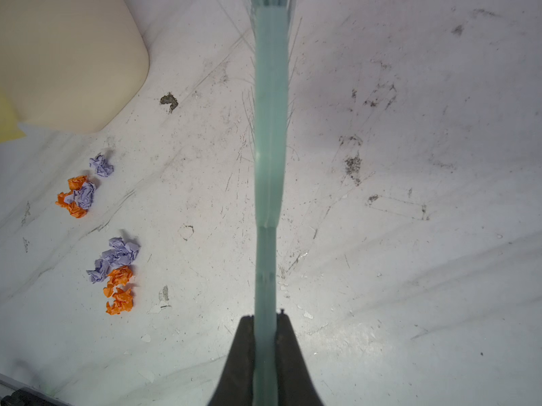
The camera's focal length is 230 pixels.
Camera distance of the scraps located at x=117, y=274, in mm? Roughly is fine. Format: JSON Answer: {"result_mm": 317}
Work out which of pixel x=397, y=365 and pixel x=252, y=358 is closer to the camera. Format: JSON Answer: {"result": "pixel x=252, y=358"}
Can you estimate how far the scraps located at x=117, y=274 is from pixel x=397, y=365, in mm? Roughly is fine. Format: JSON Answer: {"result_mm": 351}
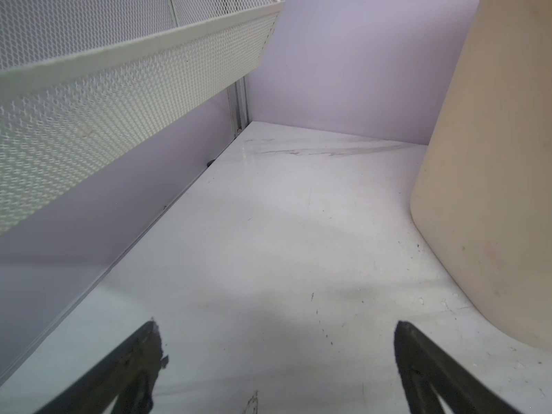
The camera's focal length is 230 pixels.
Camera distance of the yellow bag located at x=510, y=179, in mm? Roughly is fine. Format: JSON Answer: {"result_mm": 149}
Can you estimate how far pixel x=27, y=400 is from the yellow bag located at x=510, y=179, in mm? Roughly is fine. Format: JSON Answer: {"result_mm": 368}
